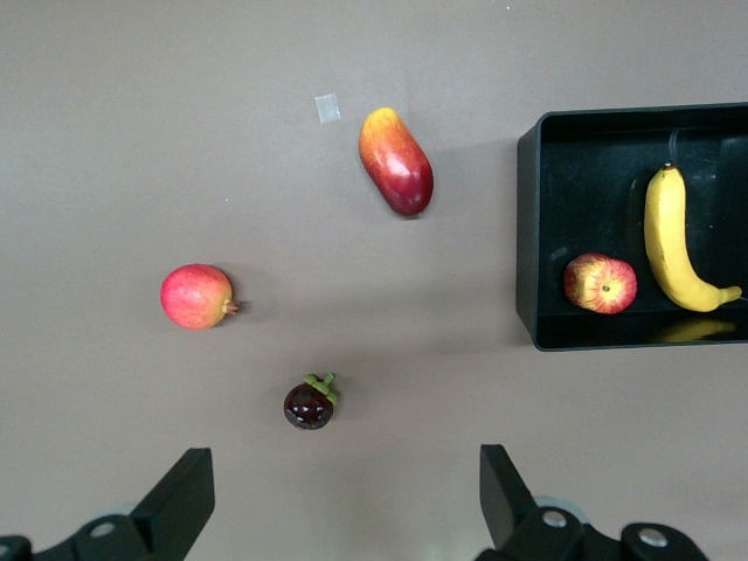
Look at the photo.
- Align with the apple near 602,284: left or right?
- right
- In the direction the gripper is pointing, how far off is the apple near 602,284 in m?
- 0.336 meters
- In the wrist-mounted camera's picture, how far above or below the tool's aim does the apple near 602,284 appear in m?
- up 0.034 meters
